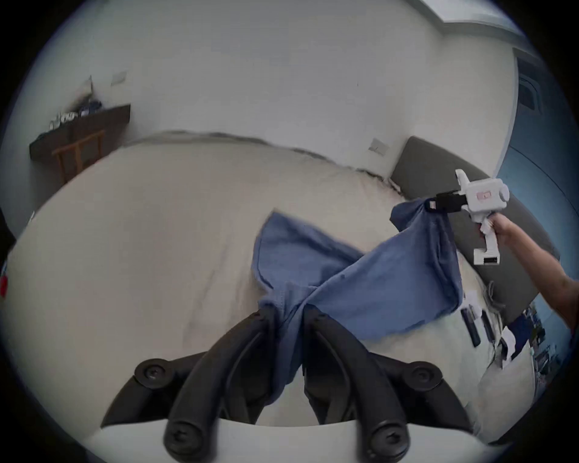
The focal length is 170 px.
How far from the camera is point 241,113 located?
95.9 centimetres

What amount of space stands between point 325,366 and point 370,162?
1549mm

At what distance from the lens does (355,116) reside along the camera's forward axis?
1.04 meters

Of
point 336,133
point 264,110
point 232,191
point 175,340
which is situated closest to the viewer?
point 175,340

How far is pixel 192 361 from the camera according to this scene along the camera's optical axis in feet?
0.17

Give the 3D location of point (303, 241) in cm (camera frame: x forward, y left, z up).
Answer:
(33.2, -2.7, -2.0)

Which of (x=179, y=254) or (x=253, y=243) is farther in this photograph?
(x=253, y=243)

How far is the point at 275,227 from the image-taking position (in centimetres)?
36.9

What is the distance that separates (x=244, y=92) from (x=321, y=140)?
64.2 centimetres

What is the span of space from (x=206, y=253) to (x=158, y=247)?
0.328ft

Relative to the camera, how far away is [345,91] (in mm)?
914

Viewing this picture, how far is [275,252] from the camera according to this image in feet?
0.99

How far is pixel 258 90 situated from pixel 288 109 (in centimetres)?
24.8

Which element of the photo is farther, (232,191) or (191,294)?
(232,191)

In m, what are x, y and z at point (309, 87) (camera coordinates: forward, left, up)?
(0.887, -0.134, 0.965)

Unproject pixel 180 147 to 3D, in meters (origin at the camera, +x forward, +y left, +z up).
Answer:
(0.697, 0.555, 0.431)

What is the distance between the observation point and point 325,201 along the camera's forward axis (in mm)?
603

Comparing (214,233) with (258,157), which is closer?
(214,233)

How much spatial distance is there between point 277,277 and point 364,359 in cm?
21.8

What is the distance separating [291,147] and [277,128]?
17.6cm

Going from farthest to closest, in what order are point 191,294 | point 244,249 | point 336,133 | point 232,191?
1. point 336,133
2. point 232,191
3. point 244,249
4. point 191,294

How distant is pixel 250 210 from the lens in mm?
431

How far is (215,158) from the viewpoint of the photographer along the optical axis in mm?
657
